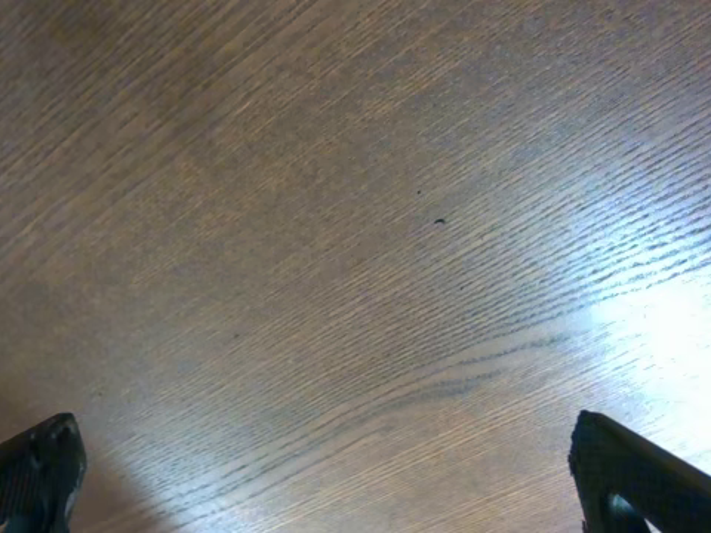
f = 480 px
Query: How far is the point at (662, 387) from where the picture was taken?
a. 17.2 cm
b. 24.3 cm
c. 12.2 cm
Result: b.
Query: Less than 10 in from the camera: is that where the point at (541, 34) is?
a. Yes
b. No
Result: a.
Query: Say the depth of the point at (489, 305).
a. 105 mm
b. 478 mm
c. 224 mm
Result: c.
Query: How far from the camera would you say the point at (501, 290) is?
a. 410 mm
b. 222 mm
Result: b.
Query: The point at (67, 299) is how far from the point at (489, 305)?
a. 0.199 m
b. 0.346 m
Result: a.
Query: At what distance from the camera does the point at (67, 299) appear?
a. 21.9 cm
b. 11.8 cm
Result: a.
